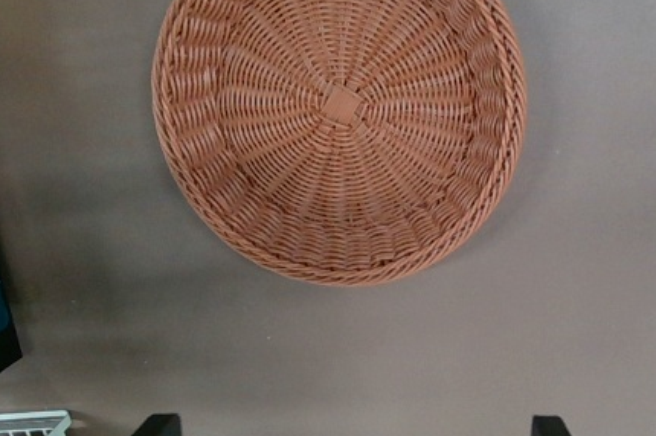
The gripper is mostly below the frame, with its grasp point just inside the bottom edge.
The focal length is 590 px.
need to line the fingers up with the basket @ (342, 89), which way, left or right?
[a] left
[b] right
a
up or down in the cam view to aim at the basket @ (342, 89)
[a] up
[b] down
a
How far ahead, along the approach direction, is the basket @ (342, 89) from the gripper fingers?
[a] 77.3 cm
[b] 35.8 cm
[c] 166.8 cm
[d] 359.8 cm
b
